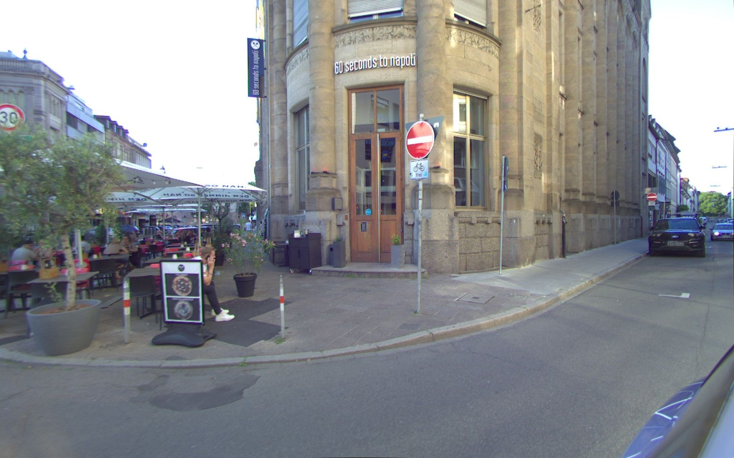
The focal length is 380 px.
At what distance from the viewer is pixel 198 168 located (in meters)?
11.1

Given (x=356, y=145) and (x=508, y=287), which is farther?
(x=356, y=145)

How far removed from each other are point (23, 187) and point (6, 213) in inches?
32.5

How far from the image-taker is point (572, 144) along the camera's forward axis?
58.3 ft

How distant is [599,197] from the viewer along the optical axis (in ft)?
74.8

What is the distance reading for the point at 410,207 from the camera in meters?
10.9

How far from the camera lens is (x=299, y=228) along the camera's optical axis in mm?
11540

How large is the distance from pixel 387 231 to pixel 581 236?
1118 cm

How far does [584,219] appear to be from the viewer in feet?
57.9

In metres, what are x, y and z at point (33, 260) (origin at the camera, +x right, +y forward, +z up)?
(-8.44, 9.74, -0.88)

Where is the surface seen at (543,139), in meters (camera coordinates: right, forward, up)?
(6.67, 13.96, 3.00)

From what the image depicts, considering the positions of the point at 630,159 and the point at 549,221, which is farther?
the point at 630,159

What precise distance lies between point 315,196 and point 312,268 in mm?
2073

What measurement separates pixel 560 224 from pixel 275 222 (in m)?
11.1

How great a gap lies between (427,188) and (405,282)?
9.32 feet

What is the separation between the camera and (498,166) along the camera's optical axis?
12205mm

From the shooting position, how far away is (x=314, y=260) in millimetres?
10635

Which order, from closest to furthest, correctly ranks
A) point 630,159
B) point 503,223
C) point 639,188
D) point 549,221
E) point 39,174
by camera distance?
point 39,174 < point 503,223 < point 549,221 < point 630,159 < point 639,188

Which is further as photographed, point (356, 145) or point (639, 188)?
point (639, 188)

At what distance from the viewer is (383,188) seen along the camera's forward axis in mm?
13344

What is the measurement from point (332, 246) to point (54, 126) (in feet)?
162

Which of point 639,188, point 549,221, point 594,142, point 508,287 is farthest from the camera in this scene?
point 639,188

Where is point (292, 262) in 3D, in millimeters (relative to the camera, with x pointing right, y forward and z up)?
(-2011, 10899, -1049)
